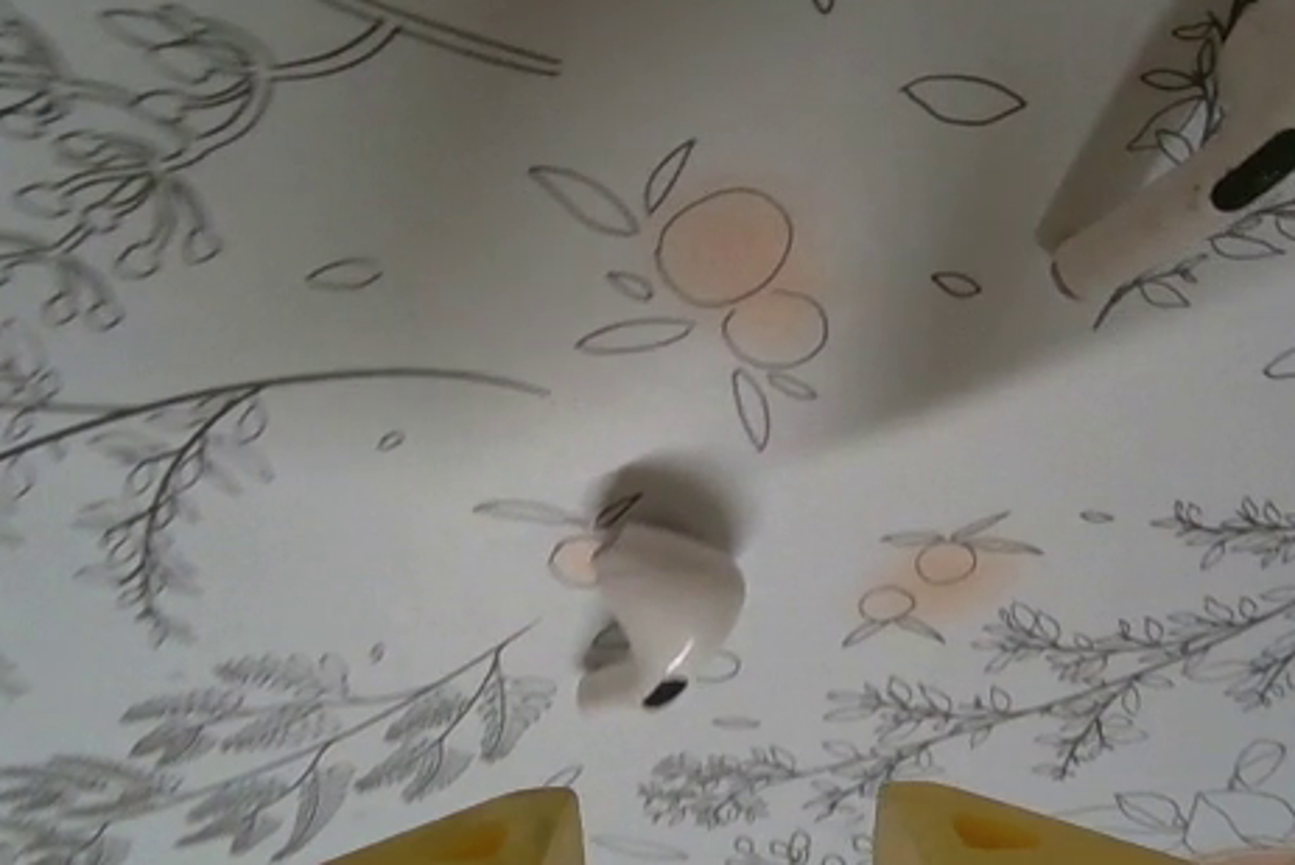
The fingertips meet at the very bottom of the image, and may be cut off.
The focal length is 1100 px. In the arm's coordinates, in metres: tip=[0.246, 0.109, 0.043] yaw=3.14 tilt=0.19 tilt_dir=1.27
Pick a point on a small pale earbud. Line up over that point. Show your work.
Small pale earbud: at (672, 592)
Spot straight below the gripper: (739, 592)
Offset right in the image: about -0.007 m
Offset up in the image: about 0.001 m
Image right, in the arm's axes = (cos(yaw), sin(yaw)) = (cos(3.14), sin(3.14)) = (-1.000, 0.002)
Image up, in the arm's axes = (-sin(yaw), cos(yaw)) = (-0.002, -1.000)
Move = offset right * image right + offset up * image up = -0.007 * (-1.000, 0.002) + 0.001 * (-0.002, -1.000) = (0.007, -0.001) m
New position = tip + move = (0.246, 0.109) + (0.007, -0.001) = (0.253, 0.108) m
Distance to move = sqrt(0.007^2 + (-0.001)^2) = 0.007 m
Lined up already (within 0.02 m)? 0.007 < 0.02, so yes
